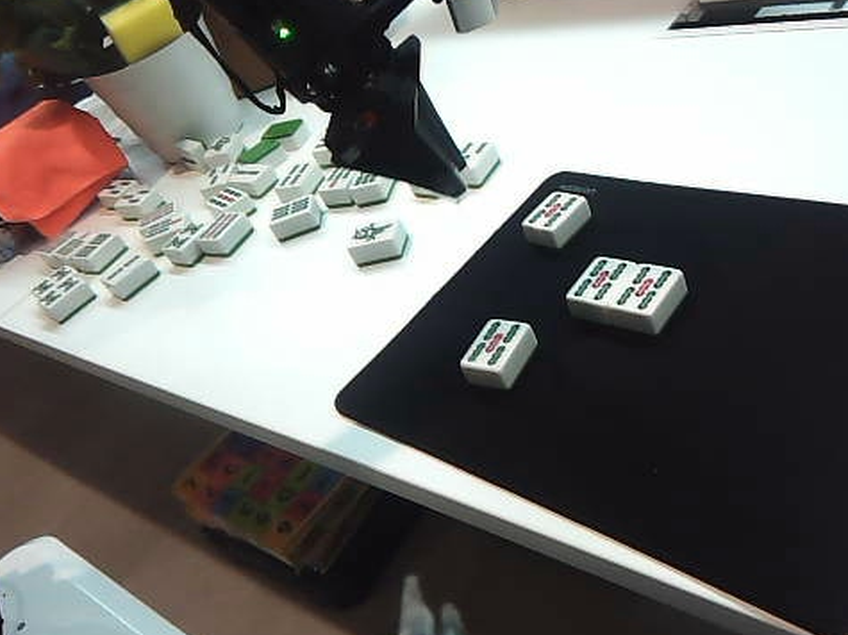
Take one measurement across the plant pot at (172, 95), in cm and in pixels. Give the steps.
Real span ≈ 10.3 cm
Opposite edges: (145, 57), (187, 136)
Apparent span = sqrt((187 - 145)^2 + (136 - 57)^2) = 89 px
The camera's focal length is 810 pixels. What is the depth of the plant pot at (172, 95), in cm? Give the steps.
Distance = focal length * real span / apparent span = 810 * 10.3 / 89 = 93.7 cm
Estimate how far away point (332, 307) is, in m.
0.668
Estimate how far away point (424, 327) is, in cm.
60.1
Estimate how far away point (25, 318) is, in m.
0.852
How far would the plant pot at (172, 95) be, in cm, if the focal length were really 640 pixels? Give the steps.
Distance = focal length * real span / apparent span = 640 * 10.3 / 89 = 74.1 cm
